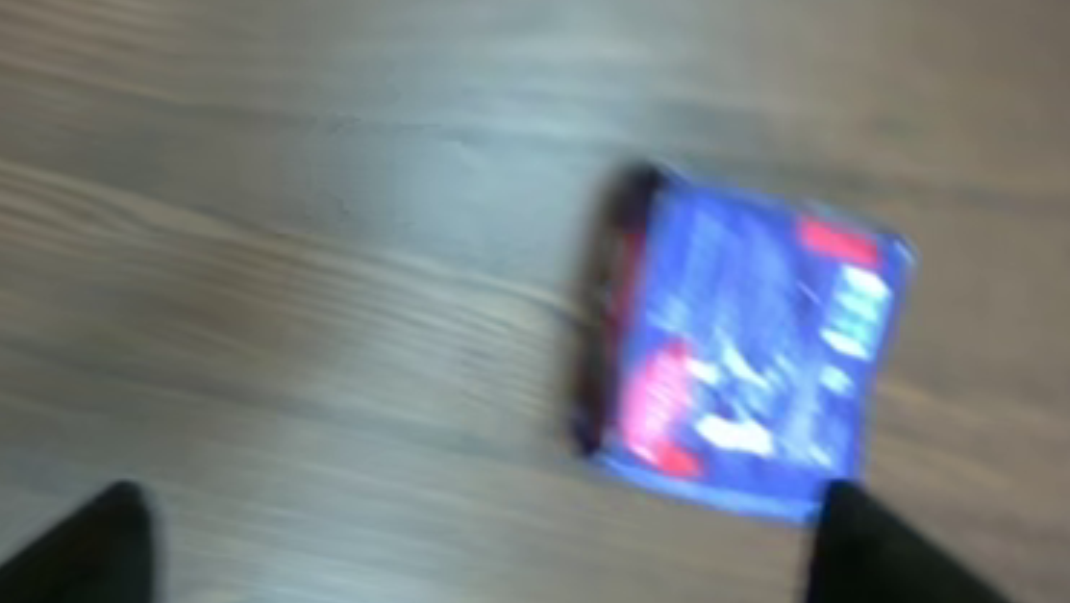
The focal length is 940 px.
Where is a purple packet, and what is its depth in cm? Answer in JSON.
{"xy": [759, 281], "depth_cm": 38.1}
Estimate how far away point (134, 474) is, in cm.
40.7
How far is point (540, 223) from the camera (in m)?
0.428
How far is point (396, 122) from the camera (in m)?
0.417
